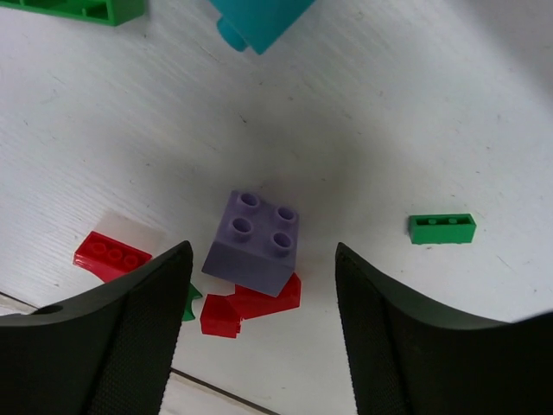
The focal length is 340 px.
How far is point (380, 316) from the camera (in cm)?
8.3
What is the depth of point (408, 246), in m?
0.15
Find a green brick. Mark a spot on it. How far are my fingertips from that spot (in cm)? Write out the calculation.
Where the fingertips would meet: at (262, 250), depth ≈ 14.9 cm
Green brick: at (427, 228), depth ≈ 13.8 cm
Ahead = object depth − fingertip depth = 13.8 − 14.9 = -1.1 cm
Right of the fingertips ≈ 6.8 cm
Down from the fingertips ≈ -1.0 cm
Distance = √(ahead² + right² + down²) = √((-1.1)² + 6.8² + (-1.0)²) = 7.0 cm
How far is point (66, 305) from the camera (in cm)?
7.9
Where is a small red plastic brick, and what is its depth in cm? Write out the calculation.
Location: (219, 320)
Edge pixels: (218, 336), (224, 296)
Size in pixels = √((224 − 218)² + (336 − 296)²) = 40 px
Real size ≈ 2.2 cm
Depth = focal length × real size ÷ size in pixels = 340 × 2.2 ÷ 40 = 18.7 cm
